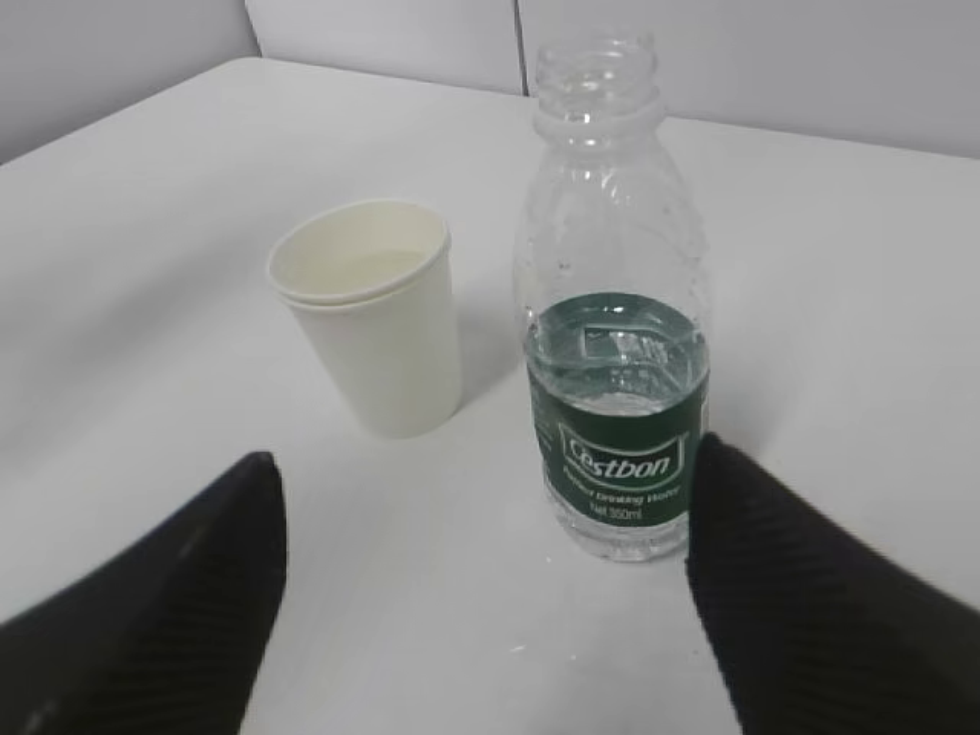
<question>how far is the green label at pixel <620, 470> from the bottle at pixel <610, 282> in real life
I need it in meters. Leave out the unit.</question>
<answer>0.062</answer>
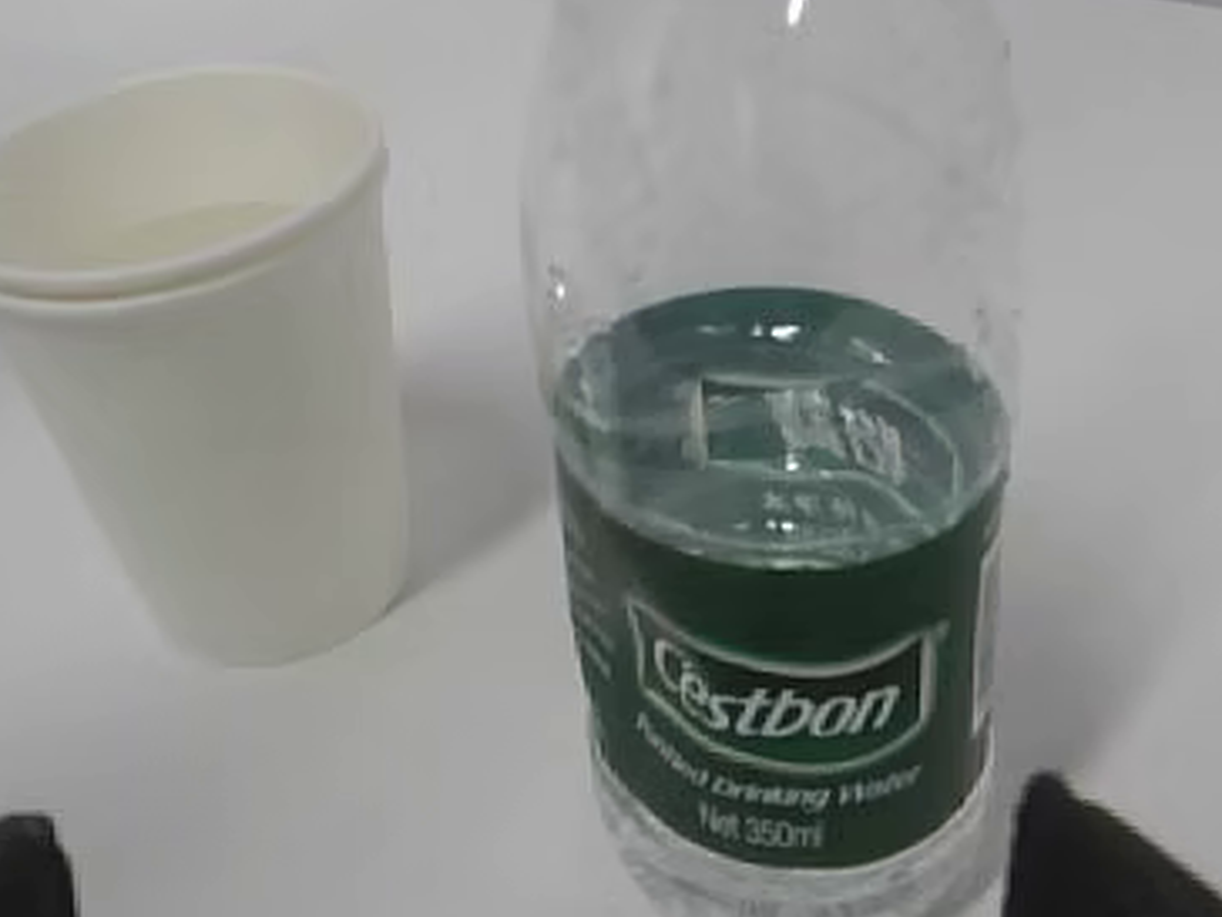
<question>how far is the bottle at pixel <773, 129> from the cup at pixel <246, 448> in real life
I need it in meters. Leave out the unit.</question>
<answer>0.238</answer>
